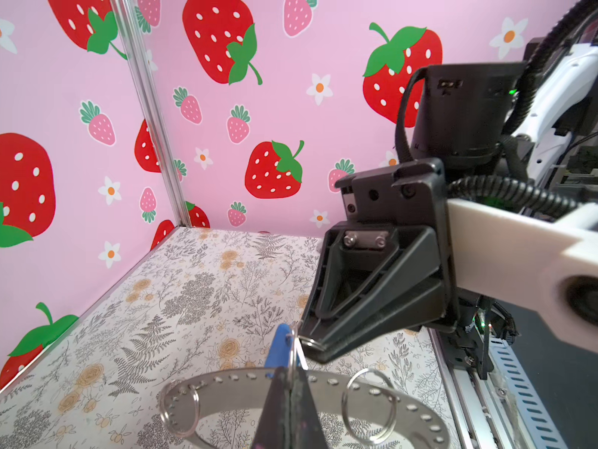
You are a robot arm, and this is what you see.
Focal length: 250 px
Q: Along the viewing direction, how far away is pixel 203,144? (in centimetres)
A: 75.1
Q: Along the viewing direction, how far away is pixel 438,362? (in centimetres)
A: 43.2
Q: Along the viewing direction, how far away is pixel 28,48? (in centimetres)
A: 44.9
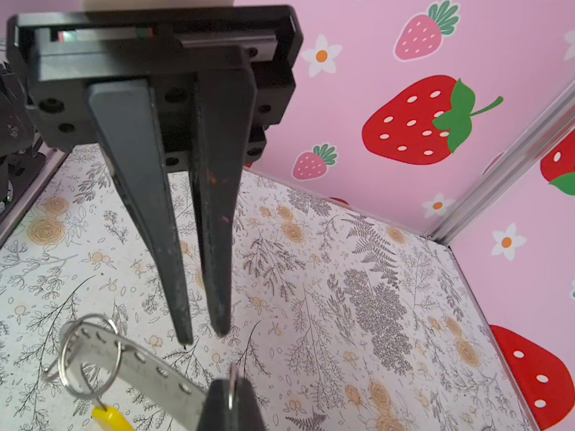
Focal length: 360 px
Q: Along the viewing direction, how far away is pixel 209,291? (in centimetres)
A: 11.6
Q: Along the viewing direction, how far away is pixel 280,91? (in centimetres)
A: 15.0
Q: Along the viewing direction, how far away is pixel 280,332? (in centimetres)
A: 45.6
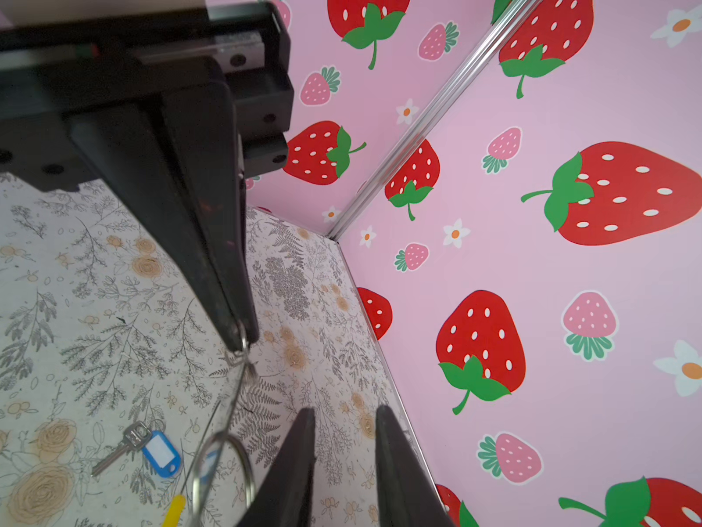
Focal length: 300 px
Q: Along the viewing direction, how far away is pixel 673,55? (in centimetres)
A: 47.3
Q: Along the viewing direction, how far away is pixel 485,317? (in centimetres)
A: 58.4
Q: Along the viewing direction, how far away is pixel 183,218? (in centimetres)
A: 9.3
